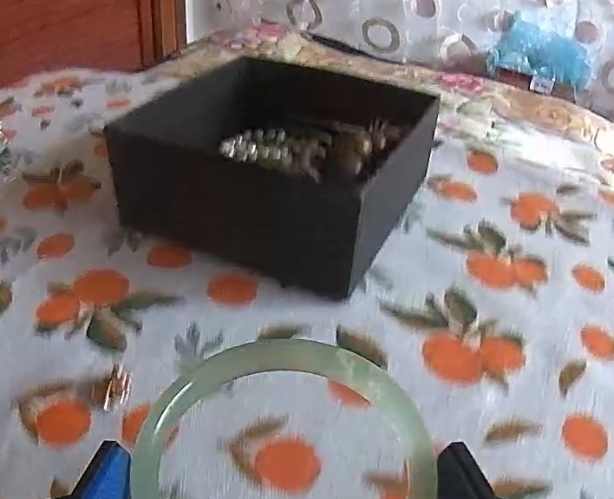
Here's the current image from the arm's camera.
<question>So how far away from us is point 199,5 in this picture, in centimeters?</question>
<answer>Roughly 221 cm from the viewpoint.</answer>
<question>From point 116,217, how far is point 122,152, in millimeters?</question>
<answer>Roughly 49 mm in a straight line.</answer>
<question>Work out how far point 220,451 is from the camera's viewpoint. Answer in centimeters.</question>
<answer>Close to 17 cm.</answer>
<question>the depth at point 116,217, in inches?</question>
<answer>I'd estimate 11 in.</answer>
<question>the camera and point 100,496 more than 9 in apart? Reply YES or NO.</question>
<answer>NO</answer>
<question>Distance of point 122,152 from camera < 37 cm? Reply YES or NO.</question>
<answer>YES</answer>
